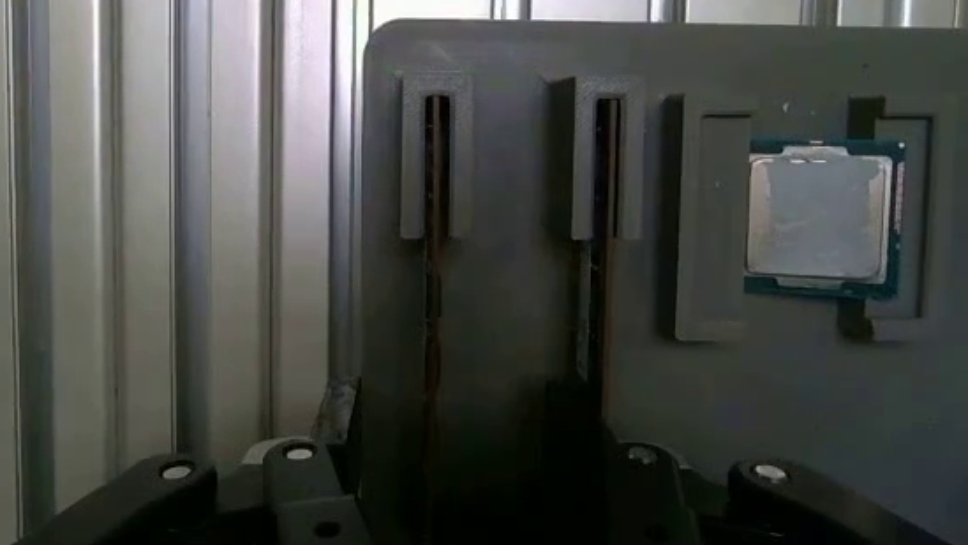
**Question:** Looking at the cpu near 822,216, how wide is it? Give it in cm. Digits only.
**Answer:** 3.4

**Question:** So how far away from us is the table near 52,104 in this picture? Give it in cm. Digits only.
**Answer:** 17.2

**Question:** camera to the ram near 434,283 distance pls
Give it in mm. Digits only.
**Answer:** 168

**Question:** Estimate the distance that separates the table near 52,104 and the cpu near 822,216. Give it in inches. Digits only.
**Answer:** 7.4

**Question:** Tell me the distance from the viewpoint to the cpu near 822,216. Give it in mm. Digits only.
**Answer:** 162

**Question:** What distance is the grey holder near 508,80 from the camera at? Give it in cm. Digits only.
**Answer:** 16.7

